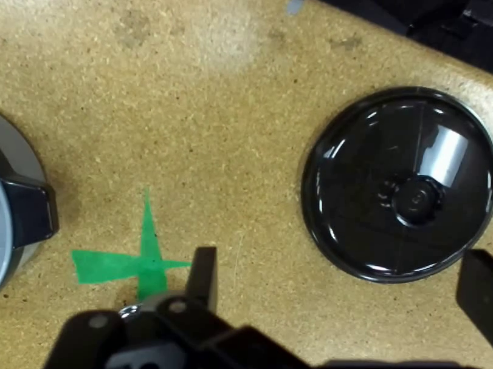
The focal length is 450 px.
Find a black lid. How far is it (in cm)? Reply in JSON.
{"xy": [402, 173], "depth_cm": 26.4}
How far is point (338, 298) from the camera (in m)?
0.30
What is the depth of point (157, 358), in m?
0.11
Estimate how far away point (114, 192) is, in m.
0.27
